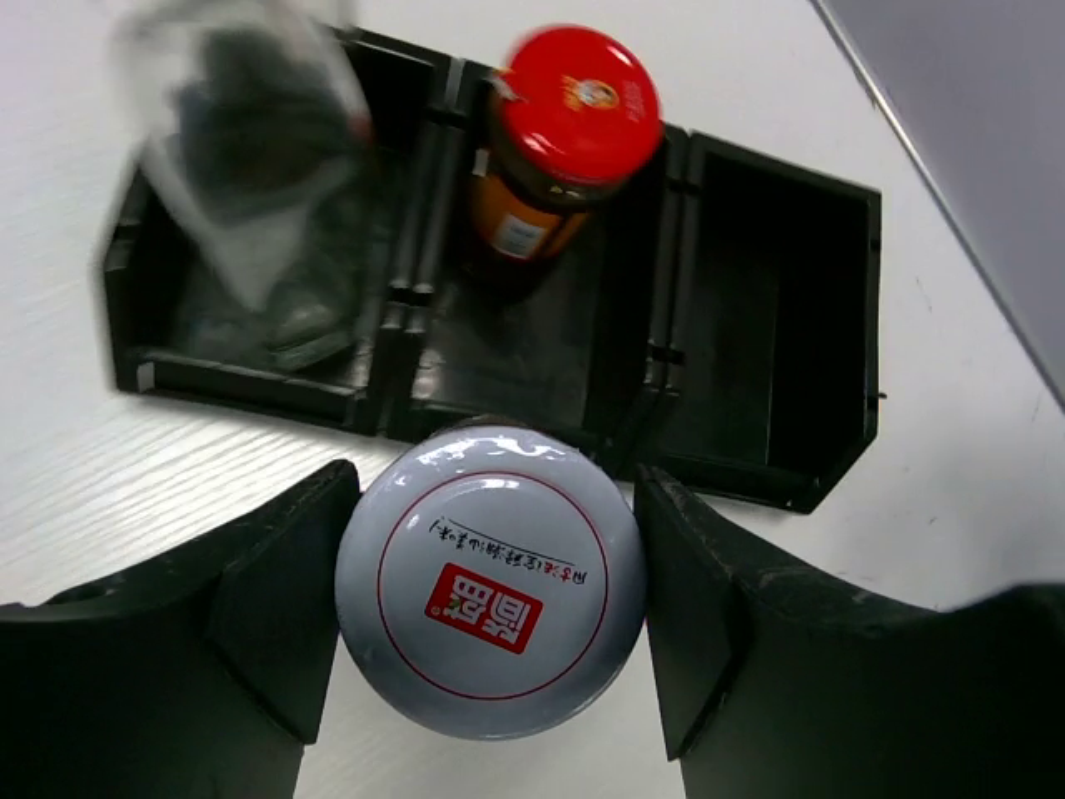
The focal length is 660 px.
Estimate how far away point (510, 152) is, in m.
0.255
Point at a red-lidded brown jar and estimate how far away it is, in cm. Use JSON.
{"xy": [558, 142], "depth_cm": 24.4}
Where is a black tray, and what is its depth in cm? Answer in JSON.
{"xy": [782, 333], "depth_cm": 40.7}
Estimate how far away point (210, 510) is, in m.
0.317
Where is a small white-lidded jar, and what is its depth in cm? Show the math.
Position in the image: (491, 575)
Opposite edges: (429, 726), (554, 439)
Span in the image = sqrt((554 - 429)^2 + (726 - 439)^2) = 313 px
Real span ≈ 5.8 cm
Distance = focal length * real span / span in the image = 660 * 5.8 / 313 = 12.2 cm
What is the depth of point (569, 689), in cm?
12.0
